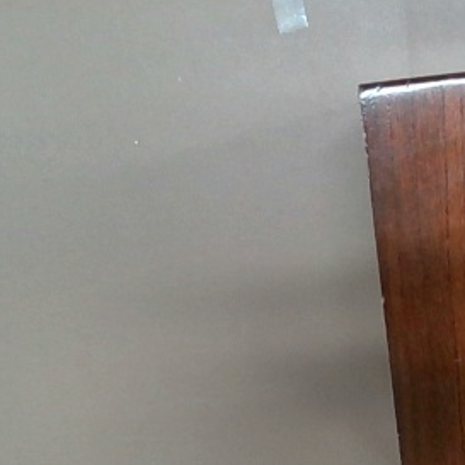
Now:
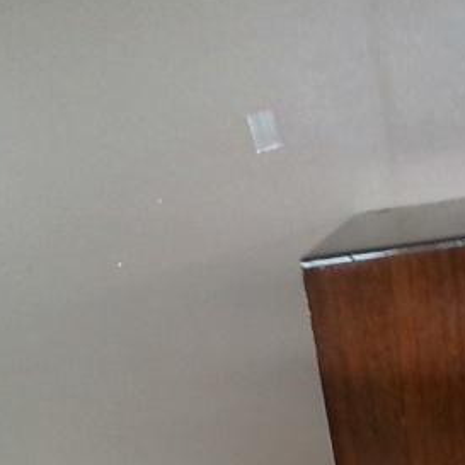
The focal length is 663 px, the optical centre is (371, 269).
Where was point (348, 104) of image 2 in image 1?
out of view
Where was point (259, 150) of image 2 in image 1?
[282, 30]
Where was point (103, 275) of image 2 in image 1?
[119, 152]
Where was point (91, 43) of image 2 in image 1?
out of view
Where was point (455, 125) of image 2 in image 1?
out of view
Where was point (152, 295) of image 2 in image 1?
[169, 174]
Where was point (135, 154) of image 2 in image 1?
[157, 30]
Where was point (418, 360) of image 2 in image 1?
[464, 184]
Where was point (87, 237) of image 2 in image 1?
[105, 113]
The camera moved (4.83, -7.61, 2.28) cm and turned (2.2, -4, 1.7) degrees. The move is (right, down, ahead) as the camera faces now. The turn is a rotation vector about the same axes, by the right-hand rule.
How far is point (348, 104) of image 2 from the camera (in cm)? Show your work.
Match in image 1: out of view, so can't triangulate
Depth by eye: about 50.2 cm
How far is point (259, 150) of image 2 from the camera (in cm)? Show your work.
Match in image 1: (282, 30)
Lens distortion: small
With the camera's turn undone = (282, 30) rotated by (-2.2, 4, -1.7) degrees = (323, 62)
Parallax in y = 62 - 150 = -88 px
Pixels from centre = 62 - 269 = -207 px
Depth = (focal length * move down - pixels from centre * move ahead) / parallax = (663 * (-7.61) - (-207) * 2.28) / (-88) = (-5045.43 - (-471.96)) / (-88) = -4573.47 / (-88) = 52.0 cm
